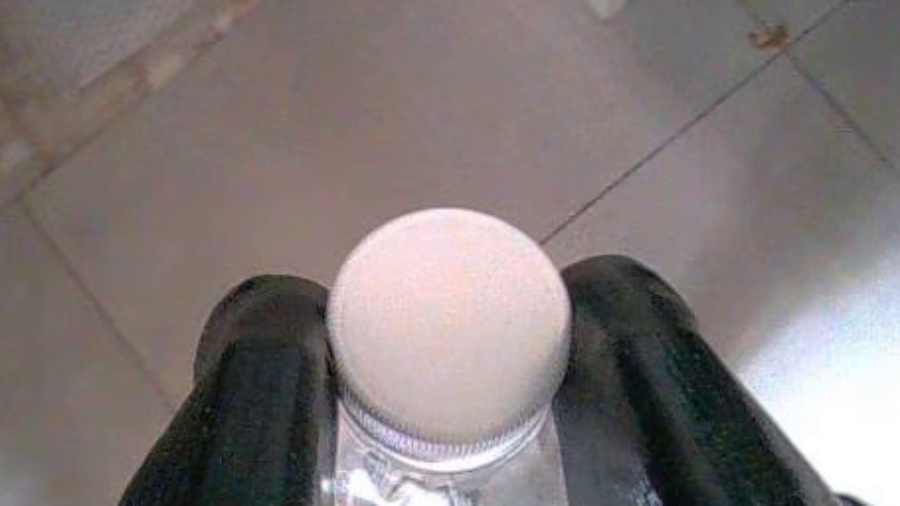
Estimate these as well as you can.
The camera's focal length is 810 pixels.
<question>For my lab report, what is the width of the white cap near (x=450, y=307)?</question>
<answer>Approximately 2.5 centimetres.</answer>
